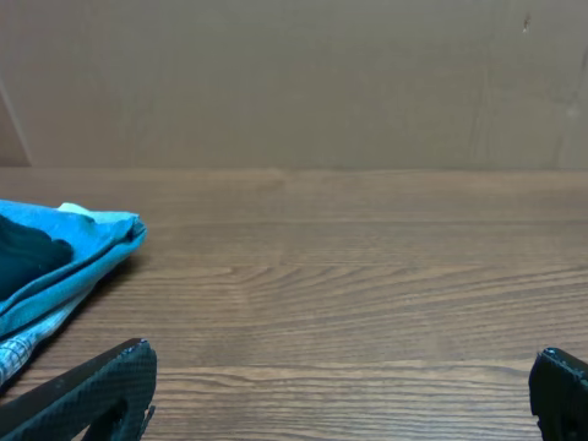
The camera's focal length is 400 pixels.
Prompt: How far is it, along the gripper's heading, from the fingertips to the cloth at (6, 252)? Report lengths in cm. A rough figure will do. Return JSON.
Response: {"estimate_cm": 18}

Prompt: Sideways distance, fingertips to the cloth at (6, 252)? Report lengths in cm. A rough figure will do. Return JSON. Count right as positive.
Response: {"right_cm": -25}

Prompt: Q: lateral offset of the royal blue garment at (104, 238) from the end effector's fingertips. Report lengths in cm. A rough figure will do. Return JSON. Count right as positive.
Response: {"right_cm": -22}

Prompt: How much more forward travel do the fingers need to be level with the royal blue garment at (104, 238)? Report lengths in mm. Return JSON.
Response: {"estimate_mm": 241}

